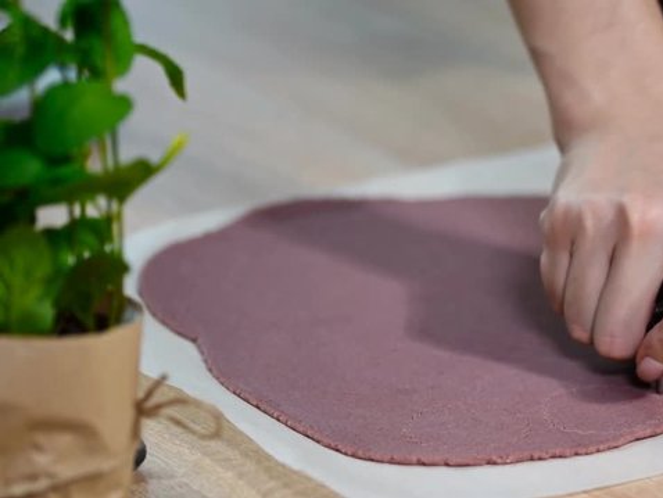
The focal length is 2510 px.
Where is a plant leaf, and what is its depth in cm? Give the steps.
Pixel: (76, 115)
Edge pixels: (33, 132), (125, 96)
Size in pixels = sqrt((125 - 33)^2 + (132 - 96)^2) = 99 px
Physical size: about 3.9 cm
Depth = focal length * physical size / size in pixels = 2510 * 3.9 / 99 = 98.9 cm
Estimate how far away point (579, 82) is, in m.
1.351
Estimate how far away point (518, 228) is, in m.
1.508
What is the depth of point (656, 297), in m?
1.253
